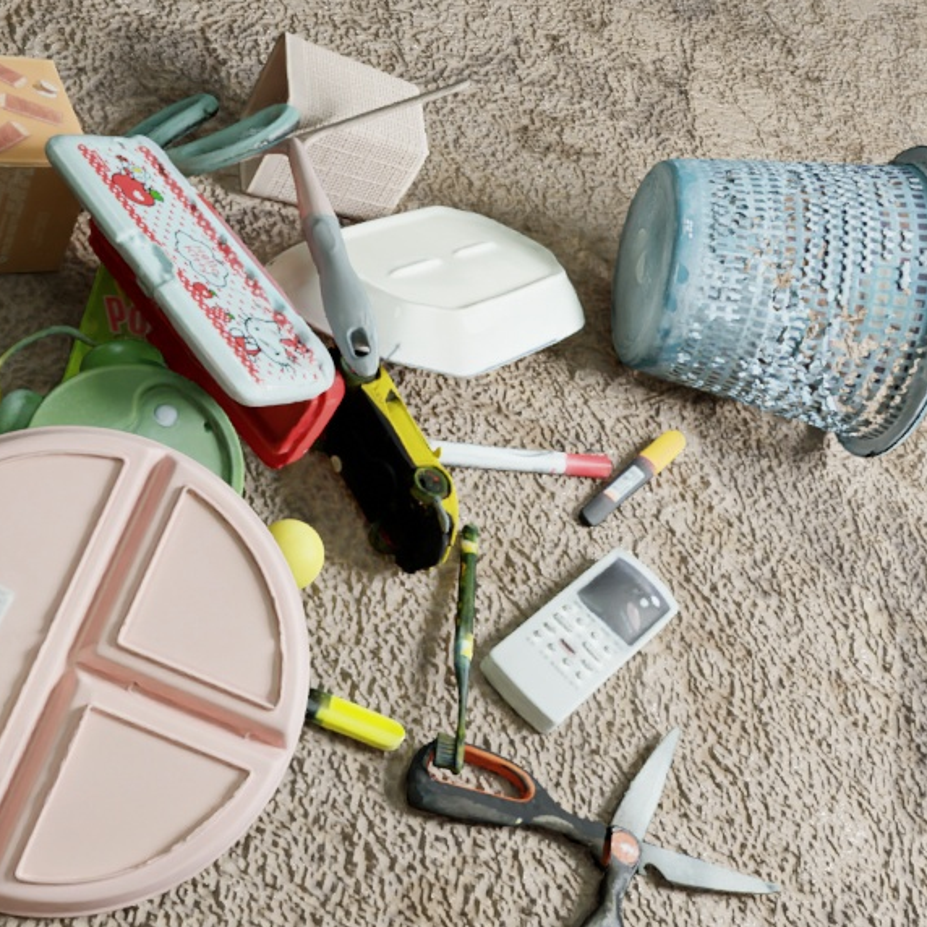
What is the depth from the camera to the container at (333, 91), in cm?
105.4
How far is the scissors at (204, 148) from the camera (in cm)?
98.5
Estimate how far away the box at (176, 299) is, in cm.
83.2
